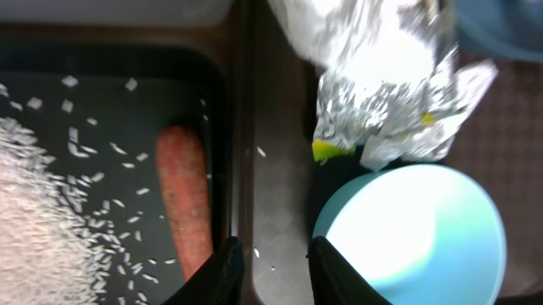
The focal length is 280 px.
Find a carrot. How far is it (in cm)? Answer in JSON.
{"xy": [180, 151], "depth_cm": 14.9}
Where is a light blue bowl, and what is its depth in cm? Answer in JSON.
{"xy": [410, 220], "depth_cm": 19.5}
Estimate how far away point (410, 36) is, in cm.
13.7
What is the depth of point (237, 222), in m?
0.18
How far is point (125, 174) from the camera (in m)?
0.17
